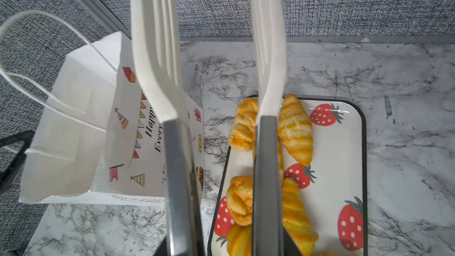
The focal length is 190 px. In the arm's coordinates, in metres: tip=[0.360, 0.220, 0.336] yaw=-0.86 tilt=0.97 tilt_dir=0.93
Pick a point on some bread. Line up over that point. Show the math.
Bread: at (295, 131)
Spot straight below the gripper: (227, 225)
Error right in the picture ~ 0.055 m
Error up in the picture ~ 0.147 m
Picture right, in the arm's axes = (cos(yaw), sin(yaw)) = (cos(-0.86), sin(-0.86)) = (0.652, -0.758)
Picture up, in the arm's axes = (-sin(yaw), cos(yaw)) = (0.758, 0.652)
Move = error right * picture right + error up * picture up = 0.055 * (0.652, -0.758) + 0.147 * (0.758, 0.652) = (0.147, 0.054) m
New position = tip + move = (0.360, 0.220) + (0.147, 0.054) = (0.507, 0.274) m
Distance to move = sqrt(0.147**2 + 0.054**2) = 0.157 m
Already lined up (within 0.02 m)? 0.157 >= 0.02, so no
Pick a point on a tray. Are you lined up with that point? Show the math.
Tray: at (337, 188)
Spot straight below the gripper: (227, 225)
Error right in the picture ~ 0.115 m
Error up in the picture ~ 0.050 m
Picture right, in the arm's axes = (cos(yaw), sin(yaw)) = (cos(-0.86), sin(-0.86)) = (0.652, -0.758)
Picture up, in the arm's axes = (-sin(yaw), cos(yaw)) = (0.758, 0.652)
Move = error right * picture right + error up * picture up = 0.115 * (0.652, -0.758) + 0.050 * (0.758, 0.652) = (0.113, -0.055) m
New position = tip + move = (0.360, 0.220) + (0.113, -0.055) = (0.473, 0.165) m
Distance to move = sqrt(0.113**2 + (-0.055)**2) = 0.126 m
Lined up (within 0.02 m)? 0.126 >= 0.02, so no
